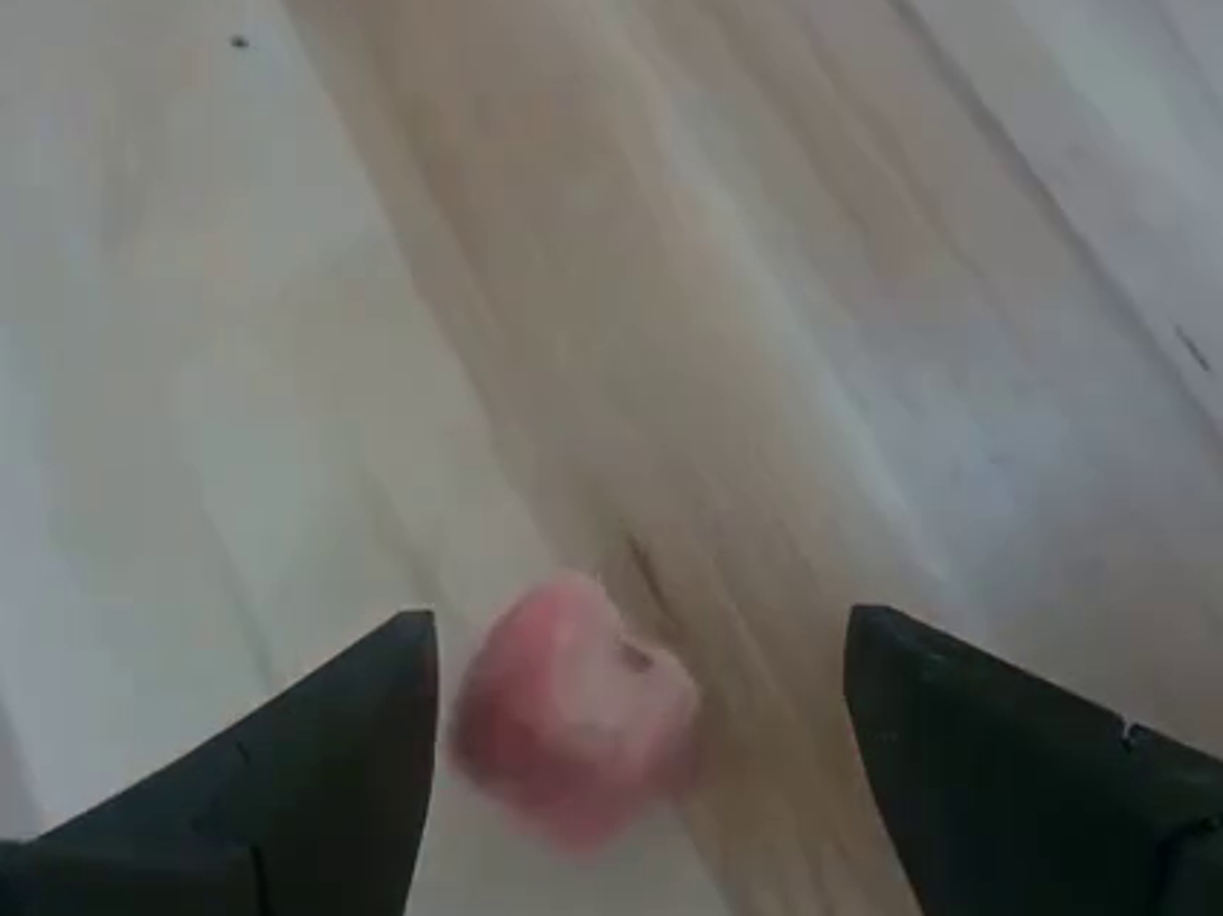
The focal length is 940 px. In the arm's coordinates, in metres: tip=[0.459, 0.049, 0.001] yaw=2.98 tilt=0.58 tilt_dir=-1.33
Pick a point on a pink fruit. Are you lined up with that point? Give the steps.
Pink fruit: at (572, 714)
Spot straight below the gripper: (647, 640)
Error right in the image ~ -0.008 m
Error up in the image ~ -0.008 m
Image right, in the arm's axes = (cos(yaw), sin(yaw)) = (cos(2.98), sin(2.98)) = (-0.987, 0.161)
Image up, in the arm's axes = (-sin(yaw), cos(yaw)) = (-0.161, -0.987)
Move = error right * image right + error up * image up = -0.008 * (-0.987, 0.161) + (-0.008) * (-0.161, -0.987) = (0.009, 0.007) m
New position = tip + move = (0.459, 0.049) + (0.009, 0.007) = (0.468, 0.056) m
Distance to move = sqrt(0.009**2 + 0.007**2) = 0.011 m
Lined up (within 0.02 m)? 0.011 < 0.02, so yes
